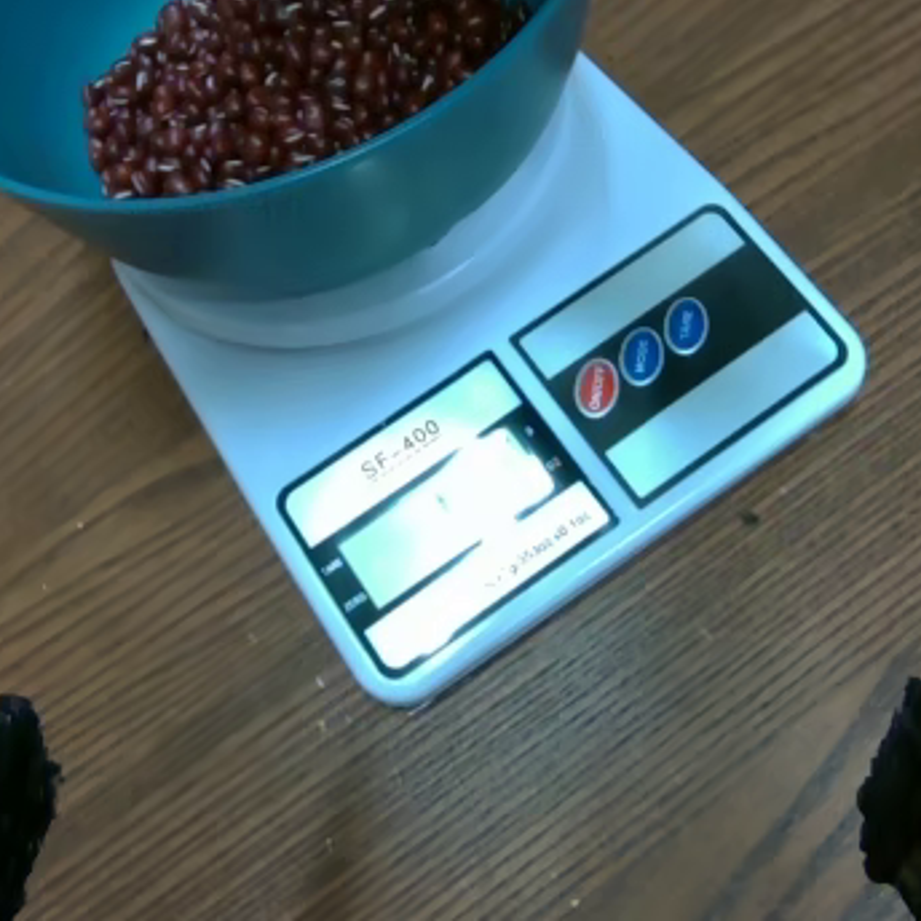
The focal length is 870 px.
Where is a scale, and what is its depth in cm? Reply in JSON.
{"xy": [483, 413], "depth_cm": 22.3}
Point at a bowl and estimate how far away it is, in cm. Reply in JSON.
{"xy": [1, 28], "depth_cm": 22.3}
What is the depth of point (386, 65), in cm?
22.8
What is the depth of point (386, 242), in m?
0.189
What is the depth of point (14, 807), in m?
0.089
